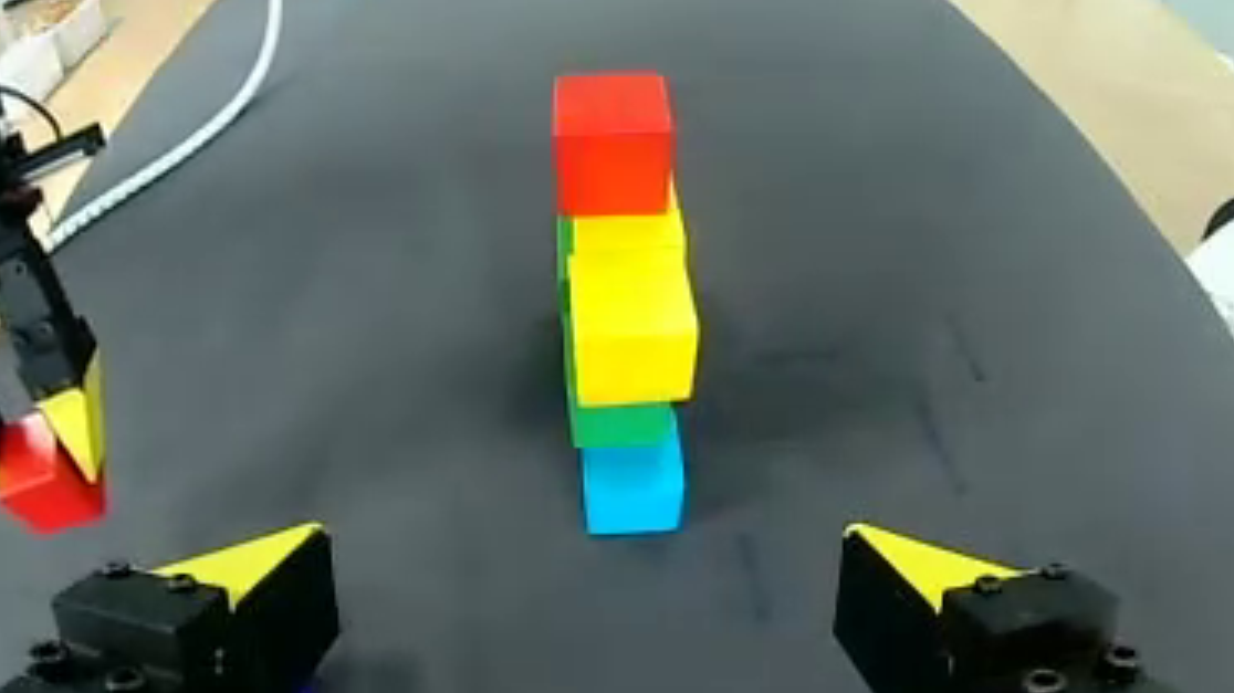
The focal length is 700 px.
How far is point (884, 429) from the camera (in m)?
0.24
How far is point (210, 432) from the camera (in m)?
0.25
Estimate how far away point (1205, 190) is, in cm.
155.6
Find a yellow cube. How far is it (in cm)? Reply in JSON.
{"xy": [631, 300], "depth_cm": 17.5}
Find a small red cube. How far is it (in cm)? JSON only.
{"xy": [41, 482], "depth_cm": 16.0}
